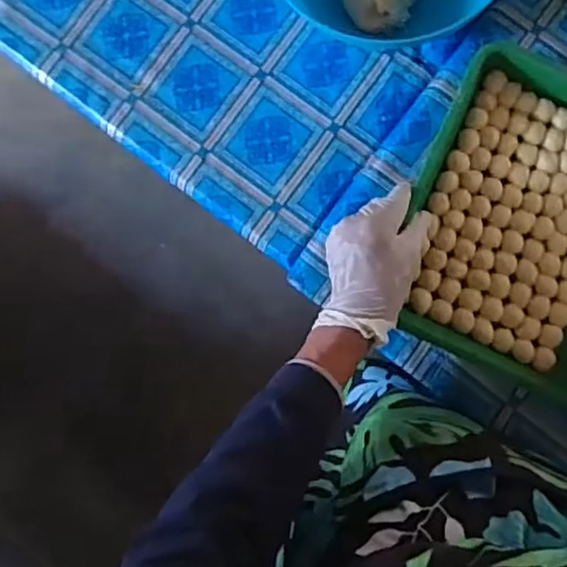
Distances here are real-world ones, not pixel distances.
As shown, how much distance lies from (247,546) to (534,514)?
18.2 centimetres

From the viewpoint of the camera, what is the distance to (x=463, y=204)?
0.53m

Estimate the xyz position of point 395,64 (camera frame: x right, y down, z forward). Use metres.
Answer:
(0.116, -0.226, 0.581)

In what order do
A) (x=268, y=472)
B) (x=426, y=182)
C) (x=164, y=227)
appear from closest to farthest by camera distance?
1. (x=268, y=472)
2. (x=426, y=182)
3. (x=164, y=227)

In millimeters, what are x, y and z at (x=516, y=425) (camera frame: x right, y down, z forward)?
(212, 125, 541)

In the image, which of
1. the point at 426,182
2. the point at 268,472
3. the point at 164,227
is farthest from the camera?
the point at 164,227

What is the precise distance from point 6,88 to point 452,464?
4.139ft

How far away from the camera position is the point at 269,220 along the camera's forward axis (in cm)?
60.8

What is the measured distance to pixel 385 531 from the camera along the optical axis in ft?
1.36

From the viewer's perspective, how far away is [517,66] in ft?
1.62

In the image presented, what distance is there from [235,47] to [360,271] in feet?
0.95

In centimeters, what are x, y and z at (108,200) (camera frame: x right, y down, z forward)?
(-39.5, -20.5, 144.9)

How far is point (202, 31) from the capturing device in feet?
2.00

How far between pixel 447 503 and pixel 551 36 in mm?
423

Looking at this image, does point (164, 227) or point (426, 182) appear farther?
point (164, 227)

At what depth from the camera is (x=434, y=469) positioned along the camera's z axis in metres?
0.44

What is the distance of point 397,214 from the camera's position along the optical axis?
1.595 feet

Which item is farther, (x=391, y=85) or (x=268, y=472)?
(x=391, y=85)

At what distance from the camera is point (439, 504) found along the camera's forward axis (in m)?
0.41

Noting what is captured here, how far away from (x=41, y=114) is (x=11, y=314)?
1.541 ft

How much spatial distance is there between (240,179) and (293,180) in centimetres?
5.6

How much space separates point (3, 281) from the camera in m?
1.49

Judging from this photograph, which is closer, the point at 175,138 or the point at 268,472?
the point at 268,472
